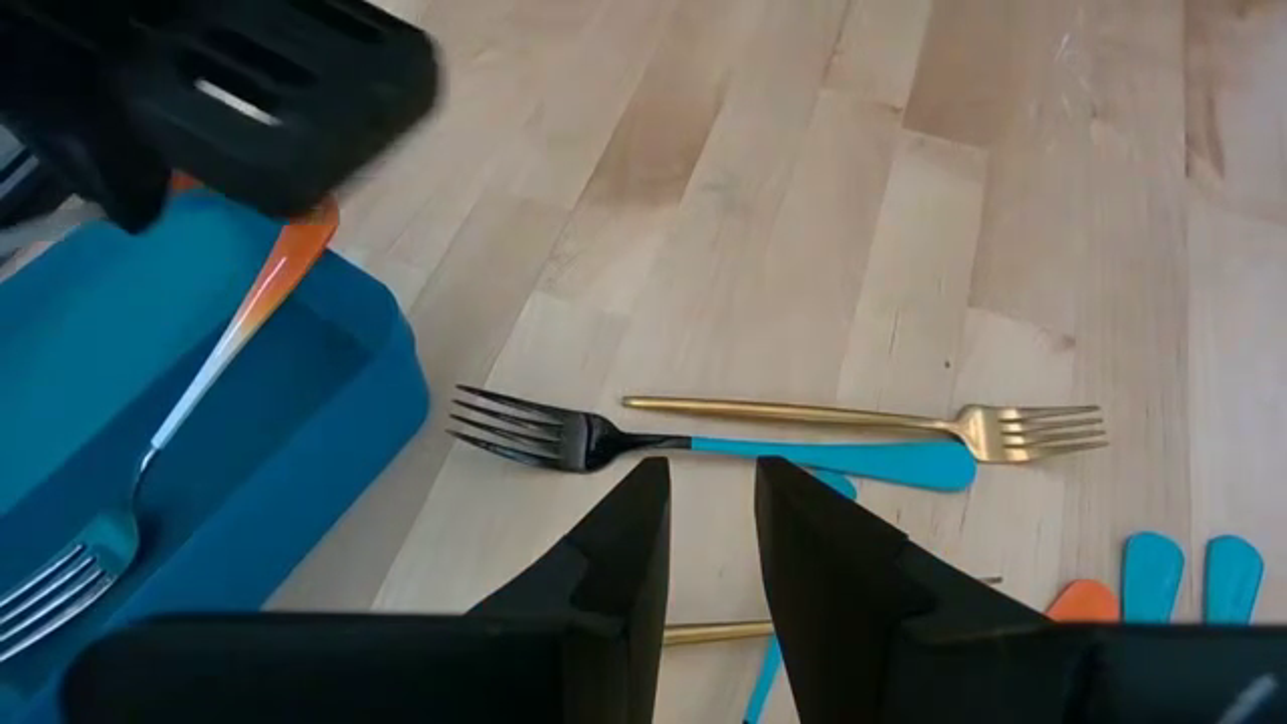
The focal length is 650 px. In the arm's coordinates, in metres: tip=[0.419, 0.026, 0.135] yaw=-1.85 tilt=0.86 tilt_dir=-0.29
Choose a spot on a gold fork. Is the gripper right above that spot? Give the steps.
Gold fork: at (865, 415)
Spot straight below the gripper: (674, 613)
Gap right in the picture: about 0.078 m
Gap up in the picture: about 0.075 m
Picture right, in the arm's axes = (cos(yaw), sin(yaw)) = (cos(-1.85), sin(-1.85)) = (-0.276, -0.961)
Picture up, in the arm's axes = (-sin(yaw), cos(yaw)) = (0.961, -0.276)
Move = gap right * picture right + gap up * picture up = 0.078 * (-0.276, -0.961) + 0.075 * (0.961, -0.276) = (0.051, -0.096) m
New position = tip + move = (0.419, 0.026) + (0.051, -0.096) = (0.470, -0.070) m
Length of the move = sqrt(0.051^2 + (-0.096)^2) = 0.109 m
Lined up (within 0.02 m)? 0.109 >= 0.02, so no
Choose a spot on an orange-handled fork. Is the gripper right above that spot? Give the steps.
Orange-handled fork: at (192, 393)
Spot straight below the gripper: (674, 613)
Gap right in the picture: about -0.179 m
Gap up in the picture: about 0.072 m
Picture right, in the arm's axes = (cos(yaw), sin(yaw)) = (cos(-1.85), sin(-1.85)) = (-0.276, -0.961)
Picture up, in the arm's axes = (-sin(yaw), cos(yaw)) = (0.961, -0.276)
Move = gap right * picture right + gap up * picture up = -0.179 * (-0.276, -0.961) + 0.072 * (0.961, -0.276) = (0.119, 0.152) m
New position = tip + move = (0.419, 0.026) + (0.119, 0.152) = (0.538, 0.178) m
Length of the move = sqrt(0.119^2 + 0.152^2) = 0.193 m
Lined up (within 0.02 m)? 0.193 >= 0.02, so no
